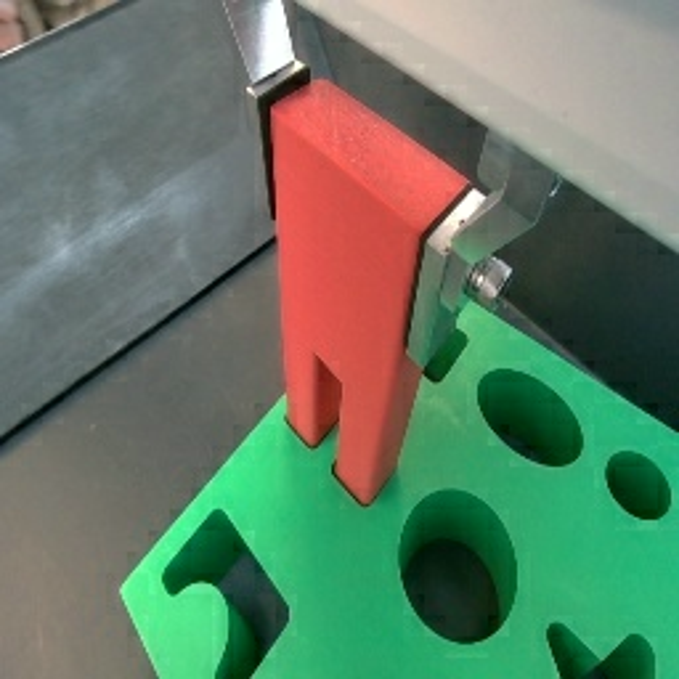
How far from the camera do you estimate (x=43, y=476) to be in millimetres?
309

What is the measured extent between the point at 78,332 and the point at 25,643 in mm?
173

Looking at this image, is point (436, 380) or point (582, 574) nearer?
point (582, 574)

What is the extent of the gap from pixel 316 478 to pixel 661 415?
22.0 centimetres

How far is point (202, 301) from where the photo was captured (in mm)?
379

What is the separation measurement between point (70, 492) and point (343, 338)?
25.8 centimetres

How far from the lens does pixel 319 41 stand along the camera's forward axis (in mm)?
431

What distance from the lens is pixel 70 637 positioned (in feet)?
0.82

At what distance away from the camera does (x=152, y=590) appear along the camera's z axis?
0.20 meters

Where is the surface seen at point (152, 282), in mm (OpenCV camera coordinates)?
(-159, -38, 365)

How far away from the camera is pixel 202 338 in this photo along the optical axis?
356mm

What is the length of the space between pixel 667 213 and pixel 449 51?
0.136ft

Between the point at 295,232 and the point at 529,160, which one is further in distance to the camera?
the point at 295,232

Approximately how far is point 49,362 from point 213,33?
0.893ft

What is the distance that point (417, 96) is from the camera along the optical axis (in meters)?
0.34

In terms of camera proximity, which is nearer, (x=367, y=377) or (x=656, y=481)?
(x=367, y=377)

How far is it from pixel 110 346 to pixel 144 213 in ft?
0.30

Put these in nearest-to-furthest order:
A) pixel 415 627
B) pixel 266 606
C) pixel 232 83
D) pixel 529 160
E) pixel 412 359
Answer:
pixel 529 160, pixel 412 359, pixel 415 627, pixel 266 606, pixel 232 83

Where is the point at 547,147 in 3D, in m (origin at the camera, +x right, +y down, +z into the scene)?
(0.037, -0.025, 0.071)

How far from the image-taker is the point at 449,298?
111 mm

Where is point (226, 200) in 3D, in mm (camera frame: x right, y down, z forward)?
(-99, -99, 391)

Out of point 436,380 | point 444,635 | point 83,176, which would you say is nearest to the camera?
point 444,635

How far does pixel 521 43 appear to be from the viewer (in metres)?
0.07
